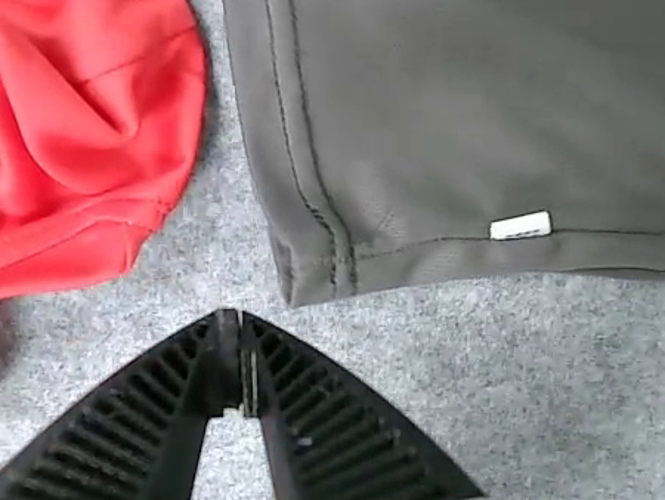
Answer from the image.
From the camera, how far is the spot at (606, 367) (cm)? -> The spot at (606, 367) lies at roughly 22.9 centimetres from the camera.
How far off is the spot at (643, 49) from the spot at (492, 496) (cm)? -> The distance separating the spot at (492, 496) and the spot at (643, 49) is roughly 15.2 centimetres.
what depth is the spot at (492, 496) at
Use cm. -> In camera coordinates, the spot at (492, 496) has a depth of 24.3 centimetres.
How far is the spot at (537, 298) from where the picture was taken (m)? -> The spot at (537, 298) sits 0.220 metres from the camera.
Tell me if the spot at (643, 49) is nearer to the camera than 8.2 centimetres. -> no
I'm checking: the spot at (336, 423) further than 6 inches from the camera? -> no
